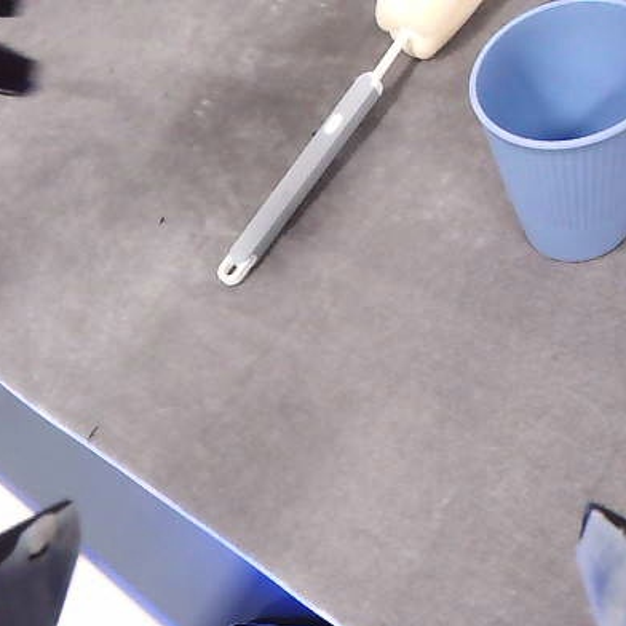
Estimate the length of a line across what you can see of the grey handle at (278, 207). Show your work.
Real span: about 16.2 cm
Endpoints: (225, 281), (375, 77)
Span in pixels = sqrt((375 - 225)^2 + (281 - 77)^2) = 253 px
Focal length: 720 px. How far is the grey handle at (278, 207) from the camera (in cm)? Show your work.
Depth = focal length * real span / span in pixels = 720 * 16.2 / 253 = 46.1 cm
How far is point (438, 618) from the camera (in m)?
0.337
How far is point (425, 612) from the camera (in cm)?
34.0
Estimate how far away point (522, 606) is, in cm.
32.7
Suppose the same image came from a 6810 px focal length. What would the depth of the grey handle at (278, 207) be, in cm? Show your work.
Depth = focal length * real span / span in pixels = 6810 * 16.2 / 253 = 436.1 cm
